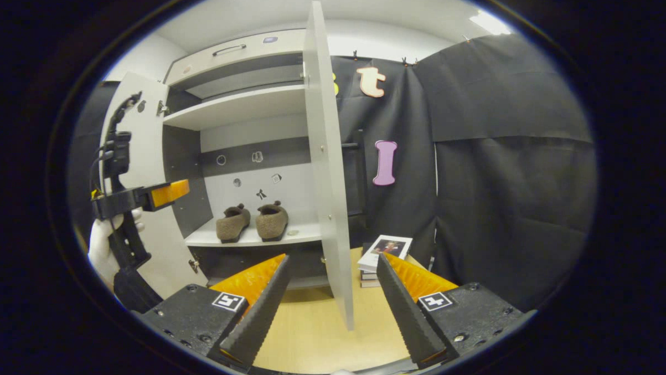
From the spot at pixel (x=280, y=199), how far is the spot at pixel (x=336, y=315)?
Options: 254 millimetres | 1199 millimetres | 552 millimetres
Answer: 552 millimetres
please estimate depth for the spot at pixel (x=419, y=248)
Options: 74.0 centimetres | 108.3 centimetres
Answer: 108.3 centimetres
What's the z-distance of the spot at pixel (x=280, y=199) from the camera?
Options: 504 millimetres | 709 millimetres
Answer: 709 millimetres
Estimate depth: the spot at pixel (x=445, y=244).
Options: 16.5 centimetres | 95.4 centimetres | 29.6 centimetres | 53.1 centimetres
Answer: 95.4 centimetres
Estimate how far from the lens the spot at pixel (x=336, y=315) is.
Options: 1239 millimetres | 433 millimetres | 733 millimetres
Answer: 433 millimetres
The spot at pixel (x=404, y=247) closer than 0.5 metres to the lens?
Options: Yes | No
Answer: No
